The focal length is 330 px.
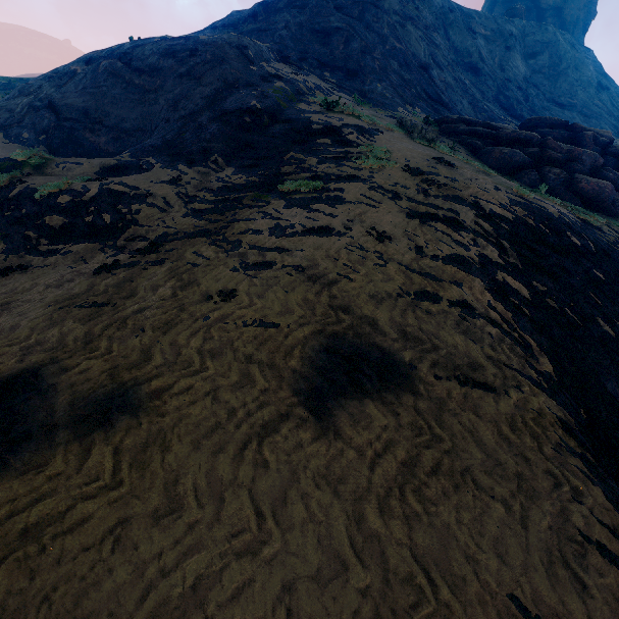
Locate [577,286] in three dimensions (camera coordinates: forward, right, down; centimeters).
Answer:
(809, 665, -59)

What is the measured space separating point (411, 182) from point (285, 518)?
30.1ft

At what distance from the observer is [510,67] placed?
39641mm

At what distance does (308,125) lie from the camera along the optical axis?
13.1m

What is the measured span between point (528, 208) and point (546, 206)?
1254 millimetres

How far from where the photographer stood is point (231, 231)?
301 inches

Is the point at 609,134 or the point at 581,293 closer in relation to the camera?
the point at 581,293

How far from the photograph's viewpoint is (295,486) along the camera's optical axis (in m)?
2.99

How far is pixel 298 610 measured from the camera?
2.31 m

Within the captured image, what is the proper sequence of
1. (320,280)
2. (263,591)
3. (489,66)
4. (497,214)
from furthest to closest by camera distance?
1. (489,66)
2. (497,214)
3. (320,280)
4. (263,591)

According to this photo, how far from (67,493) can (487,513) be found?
146 inches

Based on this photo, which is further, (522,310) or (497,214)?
(497,214)

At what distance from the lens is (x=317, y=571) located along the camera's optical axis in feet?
8.20

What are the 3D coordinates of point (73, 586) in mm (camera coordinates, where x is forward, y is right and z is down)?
(2300, -1633, 1920)

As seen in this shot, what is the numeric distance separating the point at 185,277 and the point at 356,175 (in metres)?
6.15

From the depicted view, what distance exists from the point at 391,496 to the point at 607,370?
238 inches

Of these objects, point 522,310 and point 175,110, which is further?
point 175,110

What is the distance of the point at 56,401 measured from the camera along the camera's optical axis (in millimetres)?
3693

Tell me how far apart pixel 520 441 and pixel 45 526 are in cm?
461

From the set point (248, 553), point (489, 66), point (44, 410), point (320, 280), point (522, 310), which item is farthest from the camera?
point (489, 66)

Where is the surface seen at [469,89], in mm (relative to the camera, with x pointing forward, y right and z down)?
(31532, 15673, -21589)

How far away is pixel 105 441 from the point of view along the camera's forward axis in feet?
10.7

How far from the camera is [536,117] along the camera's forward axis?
2250cm
